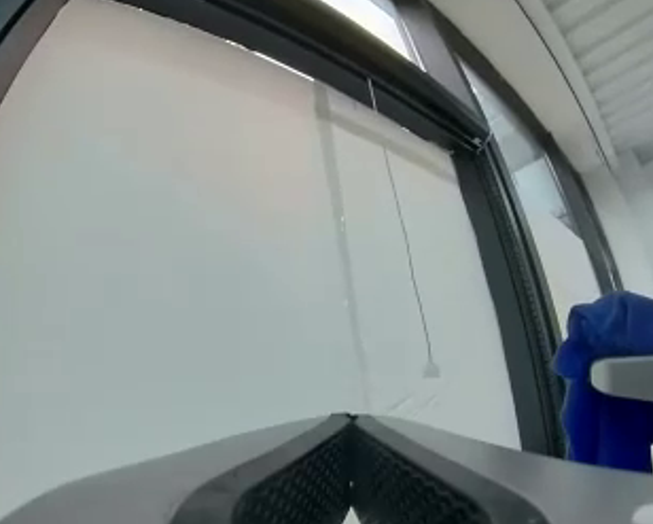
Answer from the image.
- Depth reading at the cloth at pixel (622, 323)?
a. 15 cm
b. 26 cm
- a.
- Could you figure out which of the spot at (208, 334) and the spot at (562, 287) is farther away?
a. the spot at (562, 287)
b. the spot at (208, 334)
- a.
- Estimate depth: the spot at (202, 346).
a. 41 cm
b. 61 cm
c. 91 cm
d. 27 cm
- d.
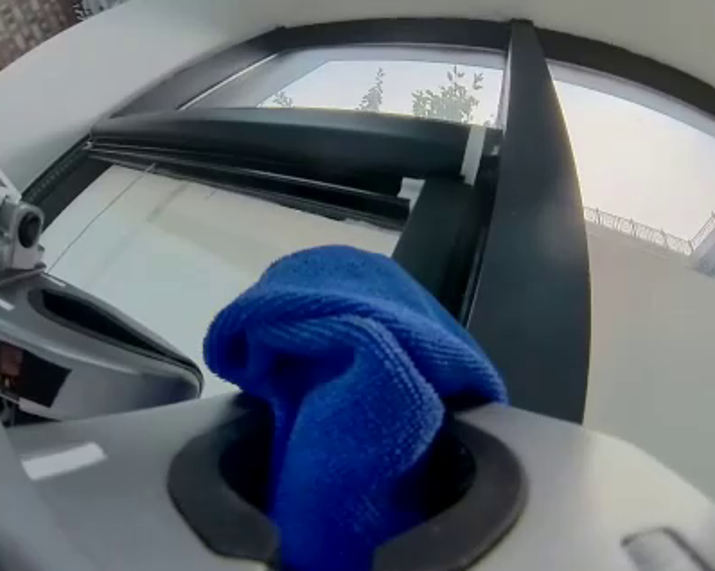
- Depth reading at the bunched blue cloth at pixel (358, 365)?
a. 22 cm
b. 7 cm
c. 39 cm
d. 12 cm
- b.
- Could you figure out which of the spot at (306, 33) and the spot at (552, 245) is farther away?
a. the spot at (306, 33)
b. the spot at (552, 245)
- a.
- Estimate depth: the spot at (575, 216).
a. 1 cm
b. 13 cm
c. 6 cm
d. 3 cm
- b.
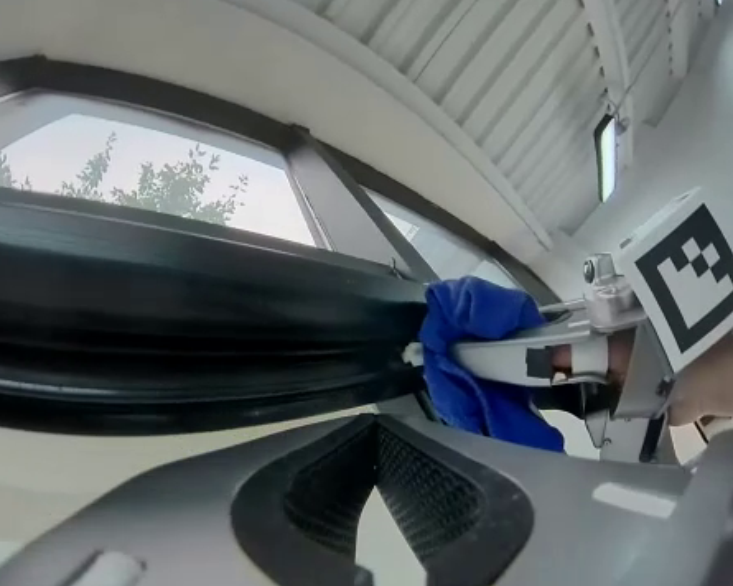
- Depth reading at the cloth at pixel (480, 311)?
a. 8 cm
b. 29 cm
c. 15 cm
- c.
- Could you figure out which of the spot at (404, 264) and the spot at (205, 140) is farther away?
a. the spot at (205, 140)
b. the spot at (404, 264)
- a.
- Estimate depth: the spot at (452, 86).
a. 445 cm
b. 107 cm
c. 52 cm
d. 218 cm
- b.
